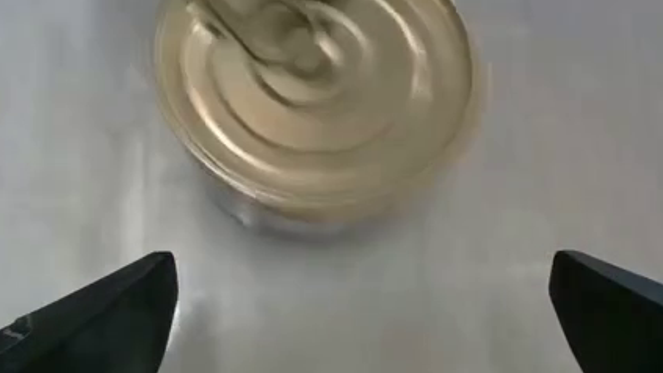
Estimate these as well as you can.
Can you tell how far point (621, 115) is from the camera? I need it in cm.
about 20.2cm

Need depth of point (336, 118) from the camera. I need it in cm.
about 13.5cm

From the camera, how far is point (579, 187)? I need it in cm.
about 18.8cm

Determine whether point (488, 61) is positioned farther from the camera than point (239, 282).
yes

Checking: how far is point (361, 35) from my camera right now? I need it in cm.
about 14.1cm

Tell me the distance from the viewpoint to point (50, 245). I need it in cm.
about 15.4cm

